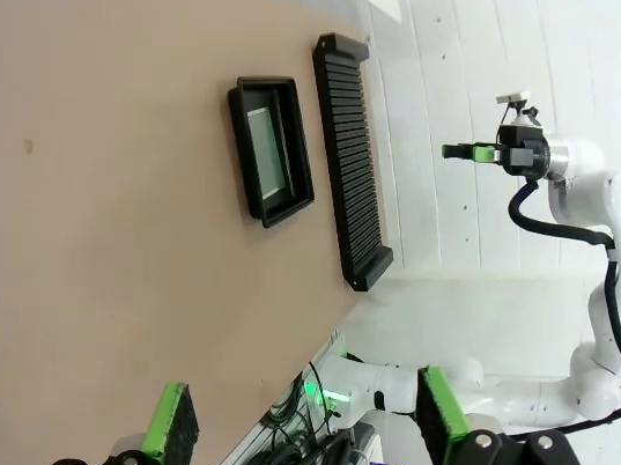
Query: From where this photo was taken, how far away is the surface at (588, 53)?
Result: 137.6 cm.
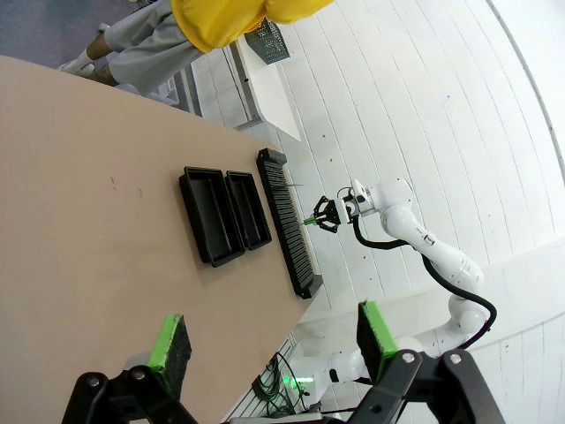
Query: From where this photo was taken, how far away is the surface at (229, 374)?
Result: 53.1 cm.
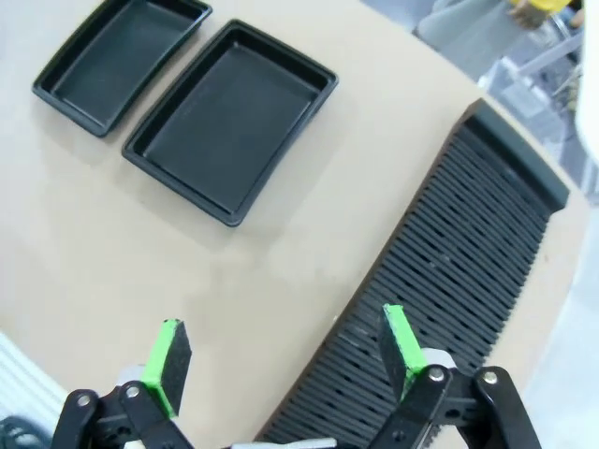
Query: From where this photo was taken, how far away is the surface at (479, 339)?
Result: 33.1 cm.
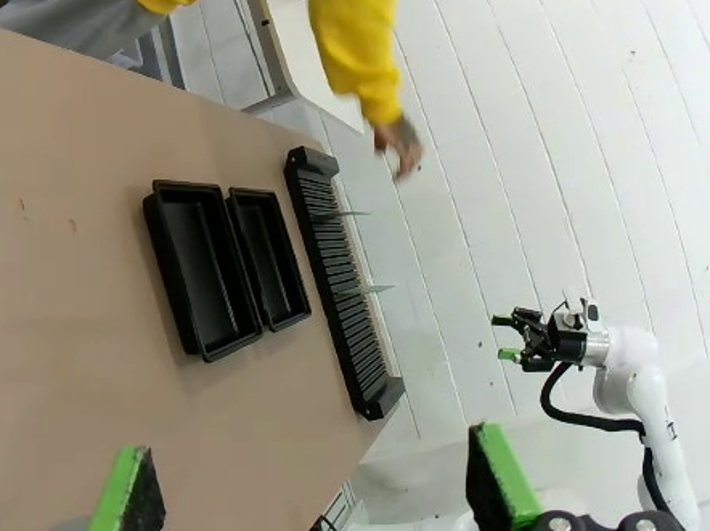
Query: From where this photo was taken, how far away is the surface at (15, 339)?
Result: 36.3 cm.
